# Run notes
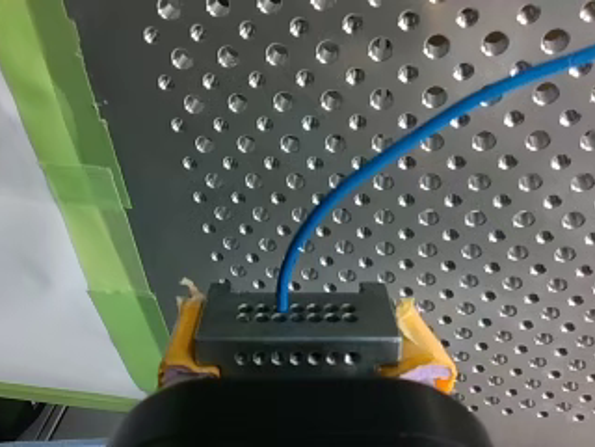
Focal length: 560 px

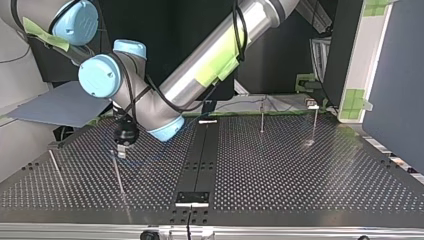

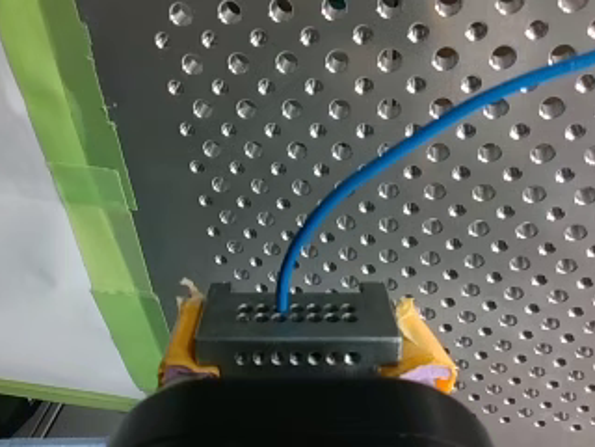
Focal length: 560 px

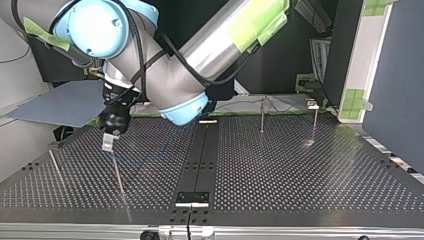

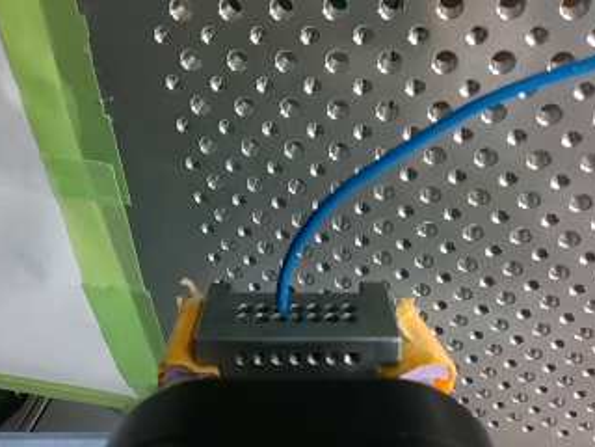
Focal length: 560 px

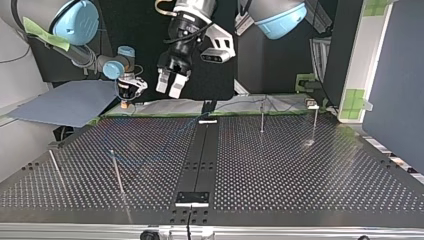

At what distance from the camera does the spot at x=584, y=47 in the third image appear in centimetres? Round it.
I'd say 20cm.
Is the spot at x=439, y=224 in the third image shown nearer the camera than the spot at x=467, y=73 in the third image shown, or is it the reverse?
It looks like the spot at x=467, y=73 in the third image shown is nearer.
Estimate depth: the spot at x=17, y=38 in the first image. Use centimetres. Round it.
Approximately 24cm.
